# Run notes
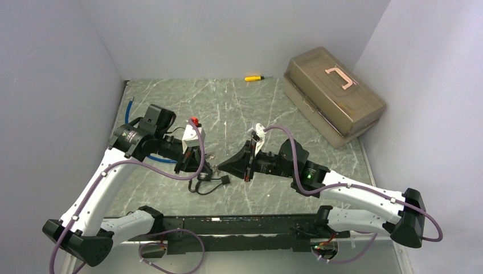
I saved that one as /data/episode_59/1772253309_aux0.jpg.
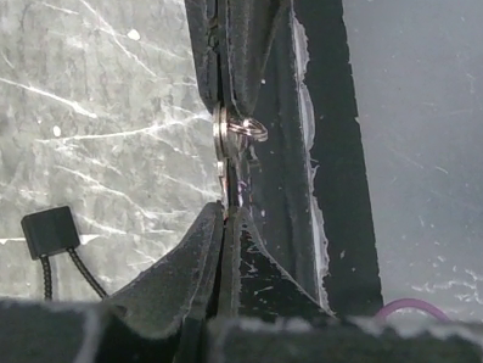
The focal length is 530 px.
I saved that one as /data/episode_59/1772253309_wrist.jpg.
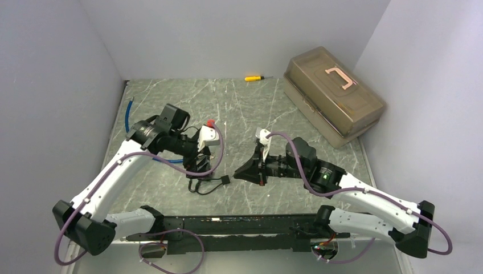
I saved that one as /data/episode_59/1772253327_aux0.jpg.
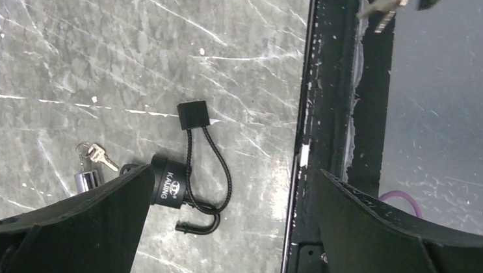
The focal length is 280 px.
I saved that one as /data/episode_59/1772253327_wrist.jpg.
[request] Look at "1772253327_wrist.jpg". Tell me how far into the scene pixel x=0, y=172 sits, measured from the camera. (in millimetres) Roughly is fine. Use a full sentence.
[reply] Pixel x=0, y=172 sits 324mm from the camera.
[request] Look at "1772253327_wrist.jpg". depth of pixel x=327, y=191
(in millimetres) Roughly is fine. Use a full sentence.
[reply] The distance from the camera to pixel x=327, y=191 is 122mm.
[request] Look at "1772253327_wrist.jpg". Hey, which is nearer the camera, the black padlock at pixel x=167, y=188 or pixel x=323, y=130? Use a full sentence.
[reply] Of pixel x=323, y=130 and the black padlock at pixel x=167, y=188, the one nearer the lens is the black padlock at pixel x=167, y=188.
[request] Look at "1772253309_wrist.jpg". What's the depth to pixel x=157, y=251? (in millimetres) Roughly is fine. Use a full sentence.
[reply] Looking through the camera, pixel x=157, y=251 is about 416mm away.
